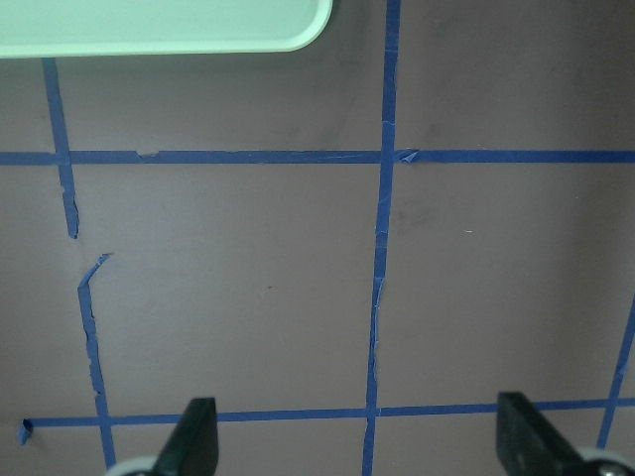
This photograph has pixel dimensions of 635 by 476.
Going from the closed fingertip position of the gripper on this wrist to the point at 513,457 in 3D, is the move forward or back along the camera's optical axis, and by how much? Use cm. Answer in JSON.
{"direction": "back", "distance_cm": 2.9}

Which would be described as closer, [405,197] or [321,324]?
[405,197]

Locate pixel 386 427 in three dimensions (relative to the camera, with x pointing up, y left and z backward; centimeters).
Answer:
(-17.9, -6.4, -43.9)

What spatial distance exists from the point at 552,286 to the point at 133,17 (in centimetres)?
39.2

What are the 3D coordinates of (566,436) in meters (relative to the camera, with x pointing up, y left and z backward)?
(-0.196, -0.246, -0.456)

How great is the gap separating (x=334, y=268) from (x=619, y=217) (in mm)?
243

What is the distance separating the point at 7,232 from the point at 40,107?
102 millimetres

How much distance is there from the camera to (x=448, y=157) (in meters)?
0.359

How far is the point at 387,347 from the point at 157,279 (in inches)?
8.12

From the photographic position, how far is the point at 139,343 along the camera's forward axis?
0.394 meters

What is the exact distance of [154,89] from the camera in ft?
1.082

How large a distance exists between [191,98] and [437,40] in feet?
0.597

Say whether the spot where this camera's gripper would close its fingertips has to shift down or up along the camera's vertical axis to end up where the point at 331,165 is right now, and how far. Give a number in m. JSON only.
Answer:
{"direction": "up", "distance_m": 0.115}

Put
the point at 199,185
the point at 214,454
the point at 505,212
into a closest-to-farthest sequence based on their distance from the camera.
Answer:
the point at 214,454 < the point at 199,185 < the point at 505,212

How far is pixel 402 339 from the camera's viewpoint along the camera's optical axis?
40.9cm

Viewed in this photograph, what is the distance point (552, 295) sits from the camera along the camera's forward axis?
0.404 meters

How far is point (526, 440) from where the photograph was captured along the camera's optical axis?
0.124 m

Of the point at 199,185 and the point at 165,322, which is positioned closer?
the point at 199,185

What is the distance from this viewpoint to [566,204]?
378 millimetres

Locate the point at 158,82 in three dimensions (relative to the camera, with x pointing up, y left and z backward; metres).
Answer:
(0.112, 0.115, -0.329)

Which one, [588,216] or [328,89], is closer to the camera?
[328,89]

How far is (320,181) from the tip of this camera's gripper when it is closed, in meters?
0.224

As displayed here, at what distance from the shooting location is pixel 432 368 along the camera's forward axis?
0.421 metres

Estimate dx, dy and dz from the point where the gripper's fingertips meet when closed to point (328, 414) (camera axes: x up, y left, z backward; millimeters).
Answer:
(-105, 3, -269)

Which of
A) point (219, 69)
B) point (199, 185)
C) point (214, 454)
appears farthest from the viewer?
point (199, 185)

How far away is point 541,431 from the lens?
0.390 feet

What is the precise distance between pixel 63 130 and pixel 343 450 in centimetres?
37.0
